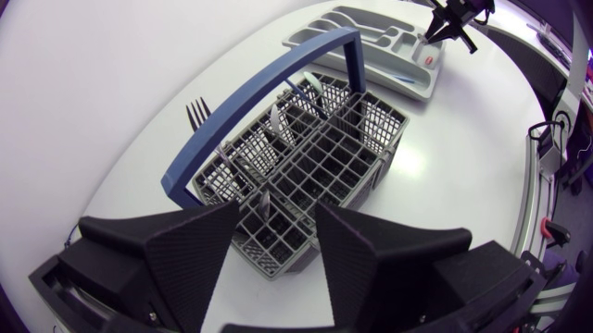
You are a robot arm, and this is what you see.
In this photo, of the spot at pixel (256, 130) and the spot at pixel (146, 175), the one closer to the camera is the spot at pixel (256, 130).
In this photo, of the spot at pixel (411, 142) and the spot at pixel (134, 281), the one closer to the camera is the spot at pixel (134, 281).
In this photo, of the spot at pixel (271, 302) and the spot at pixel (260, 30), the one closer to the camera is the spot at pixel (271, 302).
